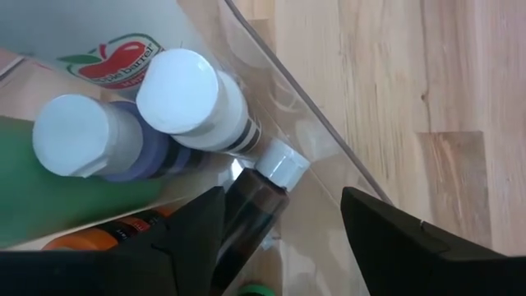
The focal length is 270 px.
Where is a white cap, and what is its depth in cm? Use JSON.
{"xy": [86, 131], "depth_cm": 8.3}
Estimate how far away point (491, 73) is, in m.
0.17
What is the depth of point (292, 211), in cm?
17.8
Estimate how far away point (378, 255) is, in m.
0.08
